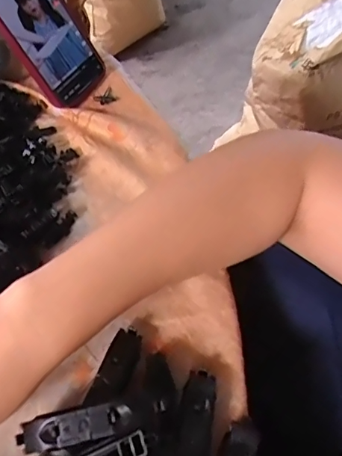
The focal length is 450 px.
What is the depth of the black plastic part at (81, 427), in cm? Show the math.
Endpoints: (16, 441), (132, 413)
True size ≈ 6.4 cm
Size in the image = √((132 - 16)² + (441 - 413)²) = 119 px
Depth = focal length · true size / size in the image = 450 · 6.4 / 119 = 24.2 cm
